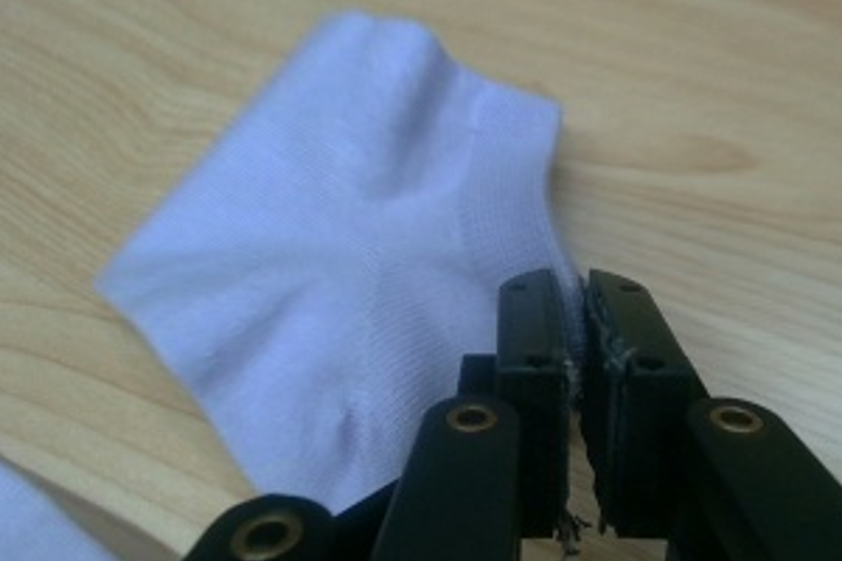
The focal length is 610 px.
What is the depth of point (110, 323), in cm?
13.6
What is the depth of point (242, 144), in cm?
12.1
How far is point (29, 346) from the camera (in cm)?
13.5
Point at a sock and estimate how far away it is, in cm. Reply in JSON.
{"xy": [304, 281], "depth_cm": 10.1}
